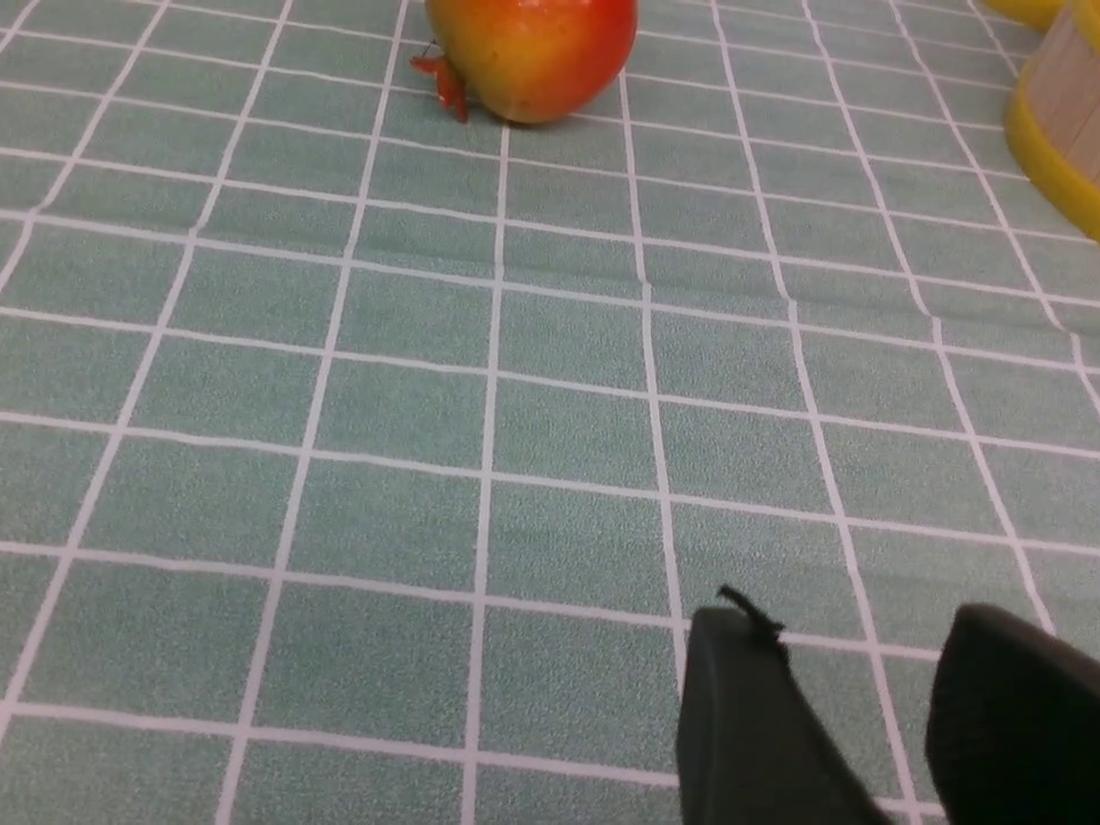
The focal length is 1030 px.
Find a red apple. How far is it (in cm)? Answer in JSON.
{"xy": [534, 52], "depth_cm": 36.2}
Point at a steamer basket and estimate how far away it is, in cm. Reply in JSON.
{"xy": [1092, 139], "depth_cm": 39.7}
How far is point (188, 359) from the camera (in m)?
0.29
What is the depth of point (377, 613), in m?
0.24
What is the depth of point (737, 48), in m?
0.48
